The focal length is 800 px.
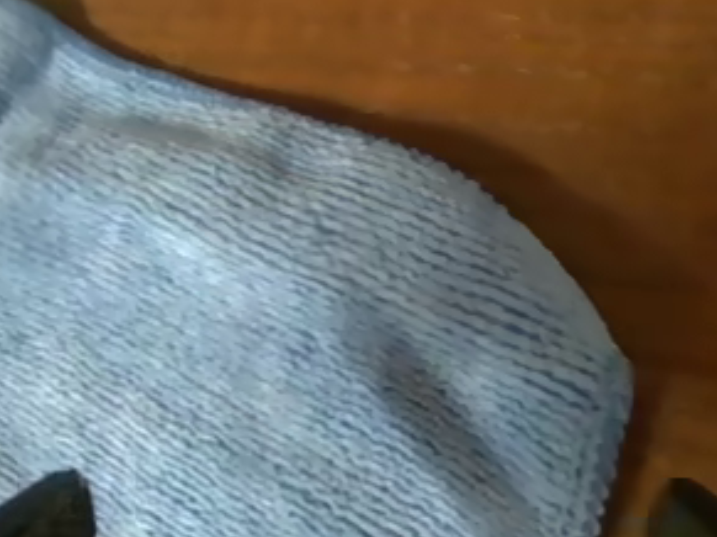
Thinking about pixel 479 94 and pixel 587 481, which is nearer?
pixel 587 481

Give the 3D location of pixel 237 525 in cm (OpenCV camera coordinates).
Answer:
(-2.0, 4.3, 13.5)

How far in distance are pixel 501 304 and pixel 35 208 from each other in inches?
3.95

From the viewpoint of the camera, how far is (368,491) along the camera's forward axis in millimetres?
123

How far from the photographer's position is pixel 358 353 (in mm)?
125

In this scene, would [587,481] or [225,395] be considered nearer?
[587,481]

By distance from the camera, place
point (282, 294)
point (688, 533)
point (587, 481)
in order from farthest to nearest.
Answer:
point (282, 294) → point (587, 481) → point (688, 533)

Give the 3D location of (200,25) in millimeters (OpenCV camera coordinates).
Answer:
(-33, -51, 168)

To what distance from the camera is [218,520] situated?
137 mm

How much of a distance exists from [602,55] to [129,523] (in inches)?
4.53

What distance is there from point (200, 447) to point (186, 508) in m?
0.011

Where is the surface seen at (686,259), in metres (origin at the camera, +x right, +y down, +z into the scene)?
(0.050, -0.001, 0.121)

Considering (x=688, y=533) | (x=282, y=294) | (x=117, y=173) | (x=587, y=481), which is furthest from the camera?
(x=117, y=173)

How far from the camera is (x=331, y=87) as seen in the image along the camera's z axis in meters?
0.152

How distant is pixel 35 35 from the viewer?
0.181m

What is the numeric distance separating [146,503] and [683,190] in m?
0.105

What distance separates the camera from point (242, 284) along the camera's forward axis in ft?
0.454

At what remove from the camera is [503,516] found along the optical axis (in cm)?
11.4

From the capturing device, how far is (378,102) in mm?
147

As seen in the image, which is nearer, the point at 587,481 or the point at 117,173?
the point at 587,481

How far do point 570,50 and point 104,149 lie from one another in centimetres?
9.1

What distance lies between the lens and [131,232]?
0.497 feet

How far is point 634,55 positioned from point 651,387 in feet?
0.173
